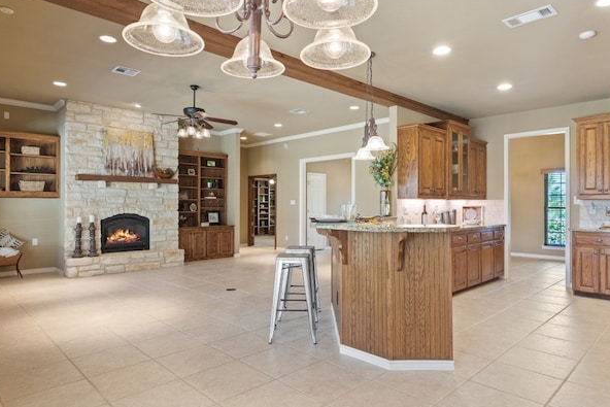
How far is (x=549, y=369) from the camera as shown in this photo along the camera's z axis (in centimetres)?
290

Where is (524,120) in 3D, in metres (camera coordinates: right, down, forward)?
(3.71, -1.41, 6.64)

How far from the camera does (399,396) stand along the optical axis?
2.50 meters

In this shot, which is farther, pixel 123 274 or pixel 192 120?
pixel 123 274

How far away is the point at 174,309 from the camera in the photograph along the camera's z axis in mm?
4552

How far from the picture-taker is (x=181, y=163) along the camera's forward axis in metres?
8.74

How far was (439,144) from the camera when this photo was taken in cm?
601

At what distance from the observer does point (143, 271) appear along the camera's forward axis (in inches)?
280

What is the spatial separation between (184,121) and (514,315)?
19.6ft

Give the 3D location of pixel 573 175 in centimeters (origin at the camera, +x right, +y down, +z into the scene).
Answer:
(415, -43, 608)

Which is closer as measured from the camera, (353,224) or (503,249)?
(353,224)

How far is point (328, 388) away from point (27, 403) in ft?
6.15

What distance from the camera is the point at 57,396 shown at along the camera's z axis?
8.25 feet

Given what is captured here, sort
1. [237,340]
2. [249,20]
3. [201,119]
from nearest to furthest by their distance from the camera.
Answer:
1. [249,20]
2. [237,340]
3. [201,119]

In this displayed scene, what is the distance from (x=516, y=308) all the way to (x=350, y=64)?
3695 mm

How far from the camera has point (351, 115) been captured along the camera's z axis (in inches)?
298

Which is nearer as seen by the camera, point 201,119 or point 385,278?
point 385,278

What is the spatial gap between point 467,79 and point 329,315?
11.4 feet

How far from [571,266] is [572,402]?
3757 mm

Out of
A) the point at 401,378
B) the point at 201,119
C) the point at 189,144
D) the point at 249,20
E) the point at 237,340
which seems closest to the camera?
the point at 249,20

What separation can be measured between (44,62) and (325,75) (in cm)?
335

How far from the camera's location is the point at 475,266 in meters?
5.72

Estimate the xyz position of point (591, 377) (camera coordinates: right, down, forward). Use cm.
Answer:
(202, 123, 276)
